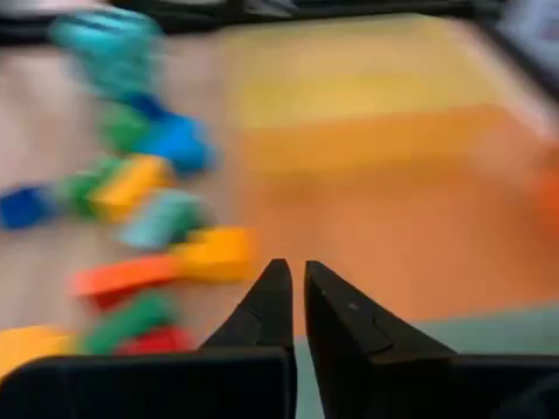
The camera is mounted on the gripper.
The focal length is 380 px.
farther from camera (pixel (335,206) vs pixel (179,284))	Pixel (335,206)
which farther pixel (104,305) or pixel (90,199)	Pixel (90,199)
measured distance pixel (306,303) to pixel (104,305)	22.1 cm
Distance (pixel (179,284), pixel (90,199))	11.3 cm
